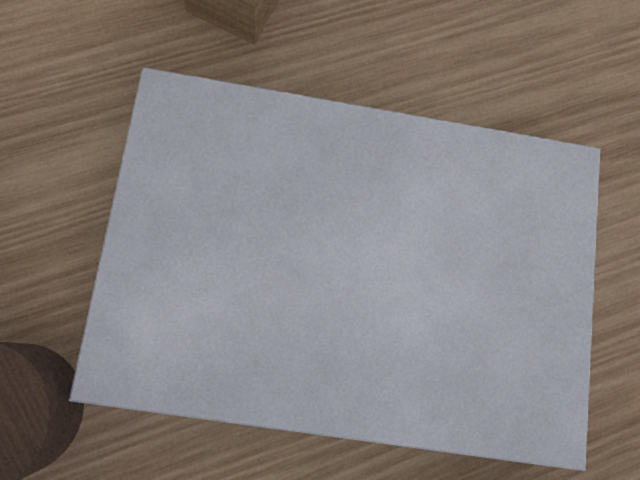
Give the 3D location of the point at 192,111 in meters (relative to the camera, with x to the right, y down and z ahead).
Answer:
(-0.055, -0.055, 0.260)

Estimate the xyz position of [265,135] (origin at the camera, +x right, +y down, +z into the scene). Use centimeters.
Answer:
(-2.4, -4.5, 26.2)

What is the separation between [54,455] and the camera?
242 mm

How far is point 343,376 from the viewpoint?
245 mm

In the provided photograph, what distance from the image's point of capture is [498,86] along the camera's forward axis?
31.2 cm

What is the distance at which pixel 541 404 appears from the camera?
251 millimetres

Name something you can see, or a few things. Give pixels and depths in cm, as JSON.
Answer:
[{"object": "box", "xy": [346, 274], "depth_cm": 25.3}]

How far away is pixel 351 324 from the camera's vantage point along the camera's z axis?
0.819 ft

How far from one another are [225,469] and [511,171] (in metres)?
0.18

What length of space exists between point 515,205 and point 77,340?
0.665 ft

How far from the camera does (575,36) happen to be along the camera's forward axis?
1.059ft

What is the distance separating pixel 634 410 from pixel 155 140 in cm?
25.3

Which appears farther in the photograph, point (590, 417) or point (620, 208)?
point (620, 208)

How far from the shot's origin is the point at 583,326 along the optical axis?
0.26 m

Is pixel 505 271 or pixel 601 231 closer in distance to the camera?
pixel 505 271

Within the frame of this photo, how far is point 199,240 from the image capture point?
25.0 centimetres

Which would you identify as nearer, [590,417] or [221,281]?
[221,281]

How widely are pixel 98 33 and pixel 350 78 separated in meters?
0.13
